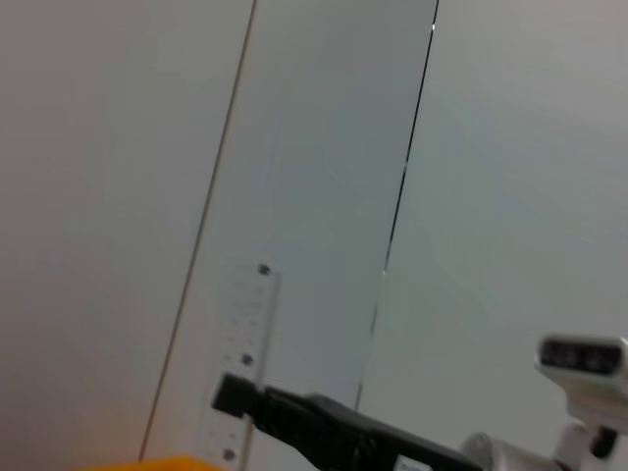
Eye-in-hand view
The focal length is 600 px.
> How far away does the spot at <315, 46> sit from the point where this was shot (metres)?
approximately 0.669 metres
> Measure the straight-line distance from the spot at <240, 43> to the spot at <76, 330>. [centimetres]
approximately 30.0 centimetres
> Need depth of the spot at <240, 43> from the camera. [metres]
approximately 0.567 metres
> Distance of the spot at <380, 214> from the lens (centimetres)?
approximately 85.1 centimetres
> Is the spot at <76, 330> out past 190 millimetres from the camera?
yes
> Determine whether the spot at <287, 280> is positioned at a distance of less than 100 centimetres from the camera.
yes
